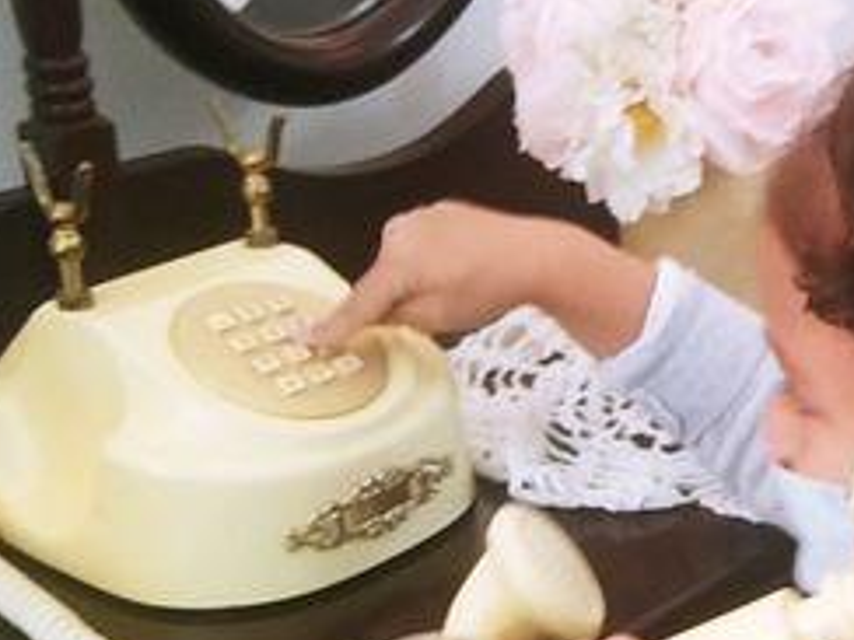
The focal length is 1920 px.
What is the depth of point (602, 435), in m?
0.85
